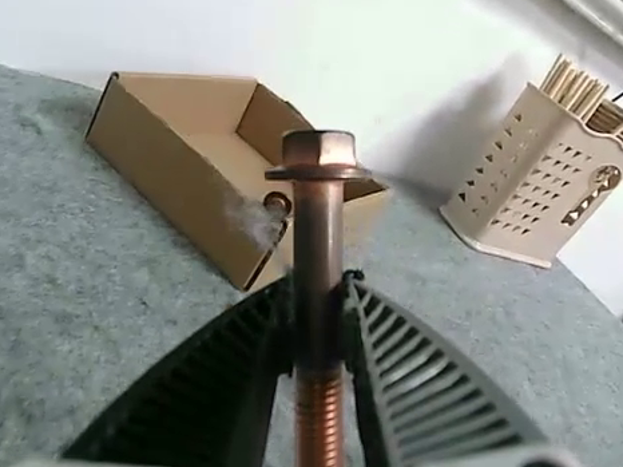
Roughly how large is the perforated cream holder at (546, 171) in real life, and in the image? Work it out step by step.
Physical size ≈ 15.4 cm
Edges: (491, 251), (583, 123)
Size in the image = √((583 - 491)² + (251 - 123)²) = 158 px
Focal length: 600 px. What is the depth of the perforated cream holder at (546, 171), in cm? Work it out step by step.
Depth = focal length · physical size / size in the image = 600 · 15.4 / 158 = 58.5 cm
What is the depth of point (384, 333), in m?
0.103
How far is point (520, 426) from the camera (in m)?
0.081
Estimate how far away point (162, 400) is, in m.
0.093
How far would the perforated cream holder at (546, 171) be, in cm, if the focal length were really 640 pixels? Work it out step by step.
Depth = focal length · physical size / size in the image = 640 · 15.4 / 158 = 62.4 cm
